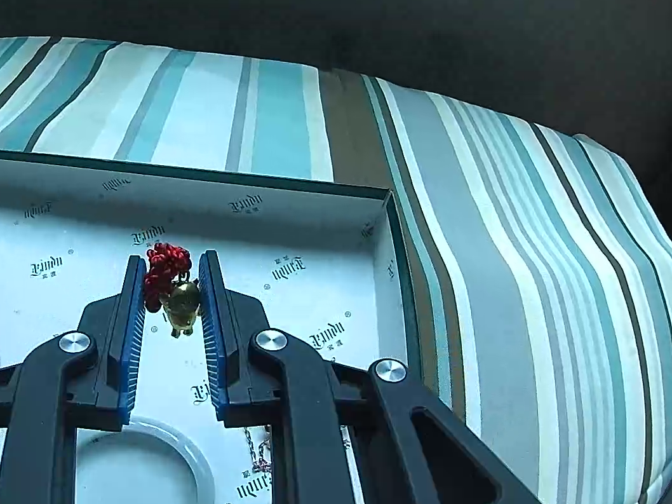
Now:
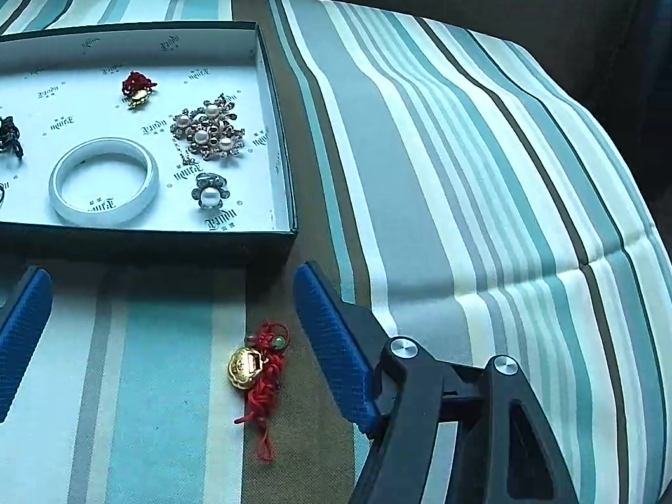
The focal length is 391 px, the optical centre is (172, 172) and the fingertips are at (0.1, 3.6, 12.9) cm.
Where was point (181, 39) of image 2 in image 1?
[263, 201]
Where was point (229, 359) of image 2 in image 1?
out of view
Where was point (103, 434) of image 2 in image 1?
out of view
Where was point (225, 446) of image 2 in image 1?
out of view
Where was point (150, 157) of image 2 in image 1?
[200, 459]
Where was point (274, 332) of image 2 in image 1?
out of view
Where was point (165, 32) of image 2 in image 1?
[239, 188]
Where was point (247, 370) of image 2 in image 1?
out of view
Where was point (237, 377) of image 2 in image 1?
out of view
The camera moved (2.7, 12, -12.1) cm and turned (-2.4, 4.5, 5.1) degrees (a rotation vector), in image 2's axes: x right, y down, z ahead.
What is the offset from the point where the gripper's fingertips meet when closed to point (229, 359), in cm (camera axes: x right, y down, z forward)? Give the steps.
Match in image 1: out of view, so can't triangulate
Estimated depth: about 16.8 cm
Right of the camera: about 2.7 cm
Down from the camera: about 8.8 cm
Offset = (right, down, depth) - fingertips = (2.7, 8.8, 16.8) - (0.1, 3.6, 12.9) = (2.6, 5.2, 3.9) cm
Is that point where the fingertips would close? no
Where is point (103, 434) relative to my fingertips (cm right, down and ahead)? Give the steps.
Match in image 1: out of view, so can't triangulate
Estimated depth: about 14.6 cm
Right of the camera: about -3.1 cm
Down from the camera: about 11.9 cm
Offset = (right, down, depth) - fingertips = (-3.1, 11.9, 14.6) - (0.1, 3.6, 12.9) = (-3.2, 8.3, 1.7) cm
Is that point where the fingertips would close? no
